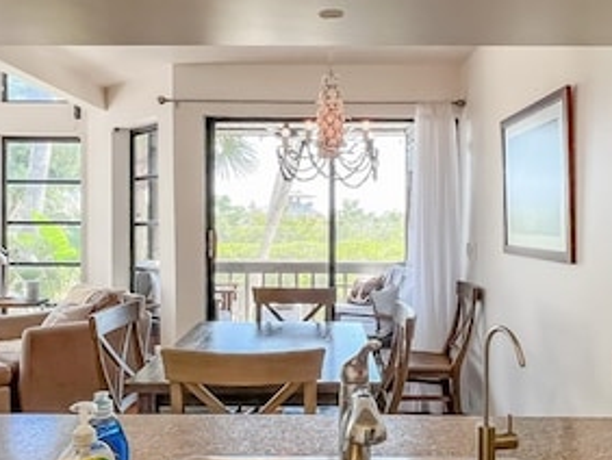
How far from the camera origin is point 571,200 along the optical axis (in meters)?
2.40

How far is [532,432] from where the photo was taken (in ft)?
4.06

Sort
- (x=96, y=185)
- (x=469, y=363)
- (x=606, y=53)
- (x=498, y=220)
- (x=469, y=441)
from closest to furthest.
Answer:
(x=469, y=441) → (x=606, y=53) → (x=498, y=220) → (x=469, y=363) → (x=96, y=185)

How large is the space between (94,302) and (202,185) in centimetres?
120

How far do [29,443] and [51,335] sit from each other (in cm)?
260

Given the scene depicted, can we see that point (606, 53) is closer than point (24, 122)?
Yes

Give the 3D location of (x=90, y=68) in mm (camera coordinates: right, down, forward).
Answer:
(-1653, -1230, 5056)

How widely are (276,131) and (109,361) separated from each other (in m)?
2.28

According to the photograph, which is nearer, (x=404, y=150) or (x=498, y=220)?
(x=498, y=220)

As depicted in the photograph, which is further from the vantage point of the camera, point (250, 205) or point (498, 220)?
point (250, 205)

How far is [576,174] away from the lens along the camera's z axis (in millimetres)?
2382

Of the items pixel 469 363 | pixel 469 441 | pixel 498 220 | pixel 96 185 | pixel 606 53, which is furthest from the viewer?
pixel 96 185

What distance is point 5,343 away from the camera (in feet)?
15.6

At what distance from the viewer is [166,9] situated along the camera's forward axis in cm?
103

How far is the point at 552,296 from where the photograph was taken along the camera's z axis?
2.66m

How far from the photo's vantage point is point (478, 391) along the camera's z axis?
4.23 m

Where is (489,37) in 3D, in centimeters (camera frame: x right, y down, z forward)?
(34, -36, 119)

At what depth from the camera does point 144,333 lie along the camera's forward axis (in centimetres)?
406

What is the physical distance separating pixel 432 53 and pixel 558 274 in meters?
2.53

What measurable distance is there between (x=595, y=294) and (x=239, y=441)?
5.04ft

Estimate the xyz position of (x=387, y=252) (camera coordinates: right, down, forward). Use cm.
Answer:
(68, 20, 519)

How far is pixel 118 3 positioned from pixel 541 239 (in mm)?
2250

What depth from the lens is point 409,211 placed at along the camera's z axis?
4891 millimetres
